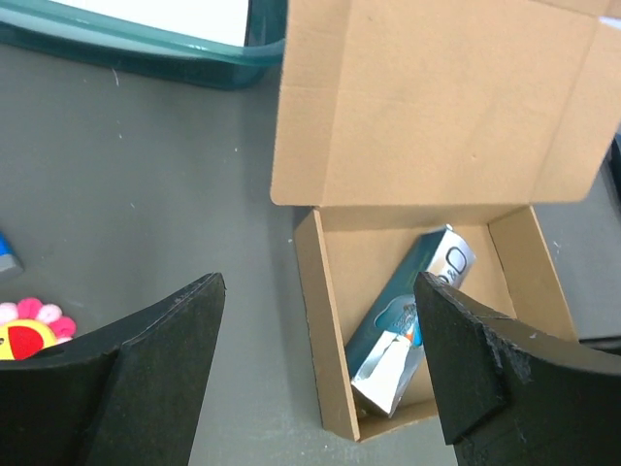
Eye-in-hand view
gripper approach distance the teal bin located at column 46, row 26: 0.234m
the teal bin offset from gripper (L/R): Left by 0.217m
